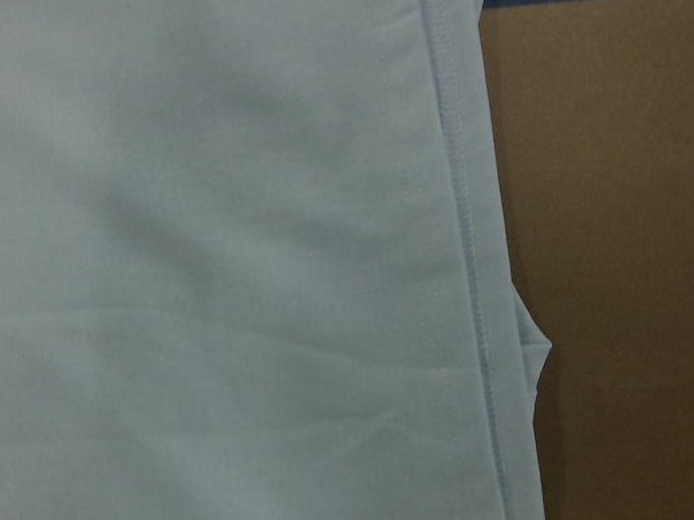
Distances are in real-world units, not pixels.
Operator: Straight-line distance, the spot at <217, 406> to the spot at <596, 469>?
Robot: 147 mm
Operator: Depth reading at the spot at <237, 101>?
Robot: 272 mm
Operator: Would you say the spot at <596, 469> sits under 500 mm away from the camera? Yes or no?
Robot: yes
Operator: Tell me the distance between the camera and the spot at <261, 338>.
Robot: 254 mm
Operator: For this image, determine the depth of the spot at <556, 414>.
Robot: 232 mm
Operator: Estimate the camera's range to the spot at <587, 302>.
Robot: 237 mm
